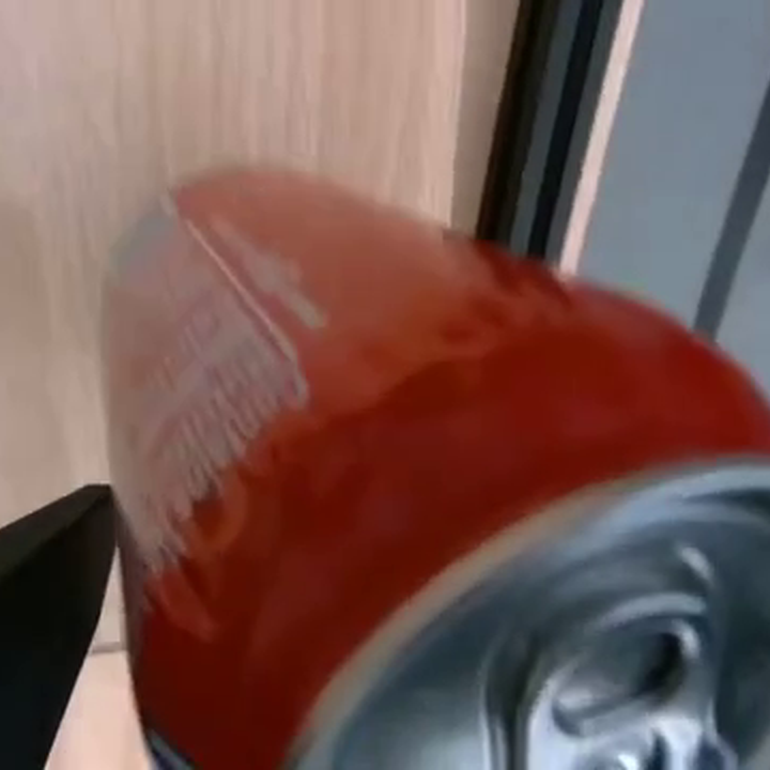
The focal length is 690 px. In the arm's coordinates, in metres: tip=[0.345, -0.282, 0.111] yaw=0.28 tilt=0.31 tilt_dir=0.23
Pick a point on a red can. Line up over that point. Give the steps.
Red can: pixel (450, 567)
Spot straight below the gripper: (370, 507)
Offset right in the image ≈ -0.006 m (measured parallel to the ground, though from here the point appears right of the landing spot)
Offset up in the image ≈ 0.014 m (measured parallel to the ground, though from here the point appears below the landing spot)
Image right, in the arm's axes = (cos(yaw), sin(yaw)) = (cos(0.28), sin(0.28)) = (0.961, 0.276)
Image up, in the arm's axes = (-sin(yaw), cos(yaw)) = (-0.276, 0.961)
Move = offset right × image right + offset up × image up = -0.006 × (0.961, 0.276) + 0.014 × (-0.276, 0.961) = (-0.010, 0.012) m
New position = tip + move = (0.345, -0.282) + (-0.010, 0.012) = (0.335, -0.270) m
Length of the move = √((-0.010)² + 0.012²) = 0.016 m
Lined up already (within 0.02 m)? 0.016 < 0.02, so yes
